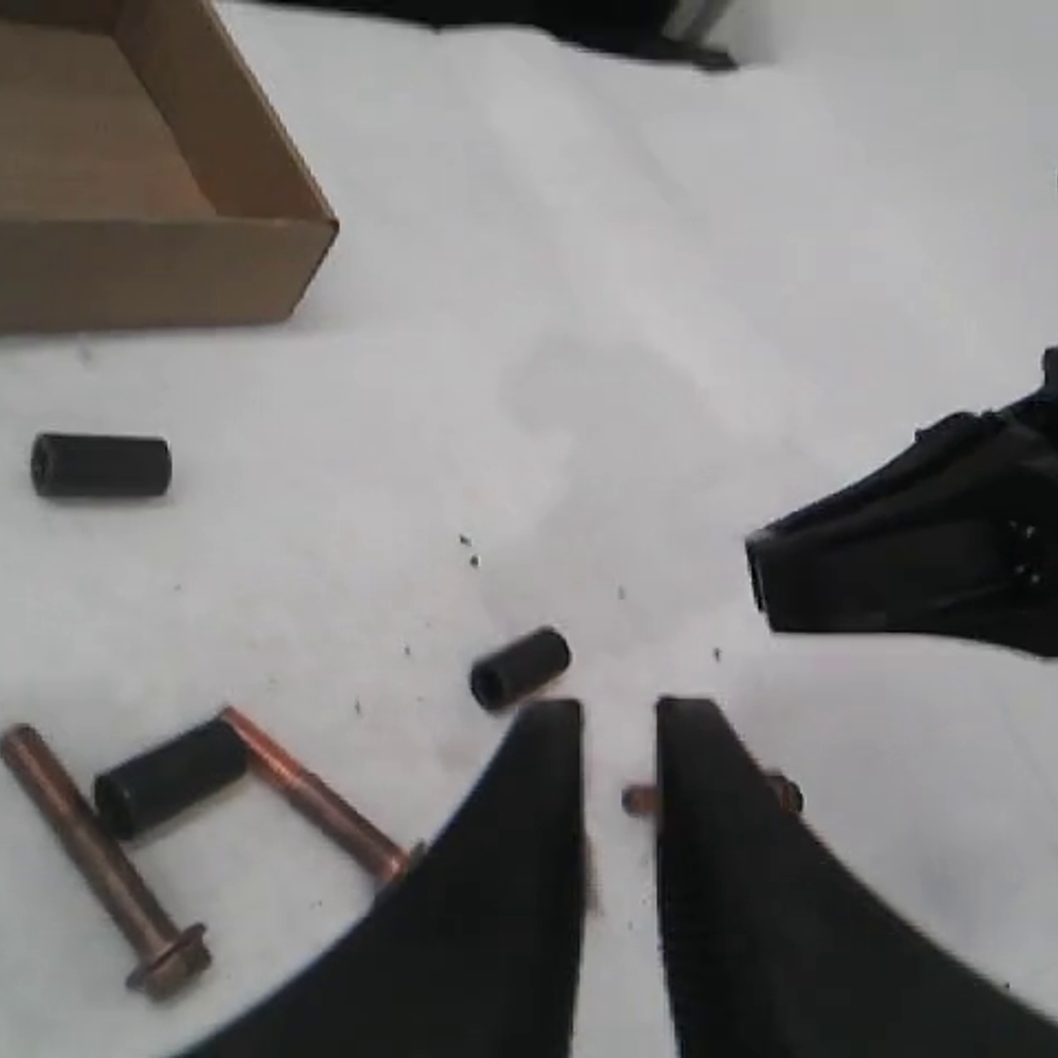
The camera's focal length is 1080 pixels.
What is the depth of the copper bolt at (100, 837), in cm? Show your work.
True size ≈ 6.9 cm
Edges: (50, 747), (182, 986)
Size in the image = √((182 − 50)² + (986 − 747)²) = 273 px
Depth = focal length × true size ÷ size in the image = 1080 × 6.9 ÷ 273 = 27.3 cm
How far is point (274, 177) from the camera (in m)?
0.393
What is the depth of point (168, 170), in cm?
41.6
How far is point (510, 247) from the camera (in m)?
0.528
